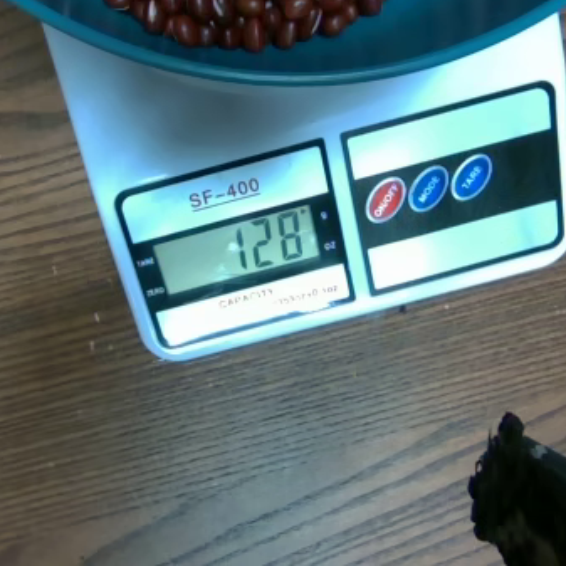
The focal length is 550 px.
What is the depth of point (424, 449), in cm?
21.4
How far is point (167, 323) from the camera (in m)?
0.186
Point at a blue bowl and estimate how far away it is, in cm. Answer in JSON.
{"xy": [479, 10], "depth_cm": 10.2}
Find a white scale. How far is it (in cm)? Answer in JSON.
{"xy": [308, 205], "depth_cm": 17.6}
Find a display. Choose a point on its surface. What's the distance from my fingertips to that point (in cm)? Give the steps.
Where the fingertips would meet: pixel (228, 458), depth ≈ 9.5 cm
Display: pixel (271, 241), depth ≈ 17.9 cm
Forward = object depth - fingertip depth = 17.9 - 9.5 = 8.4 cm
Right of the fingertips ≈ 1.3 cm
Down from the fingertips ≈ -4.2 cm
Total distance = √(forward² + right² + down²) = √(8.4² + 1.3² + (-4.2)²) = 9.5 cm
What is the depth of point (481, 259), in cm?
18.6
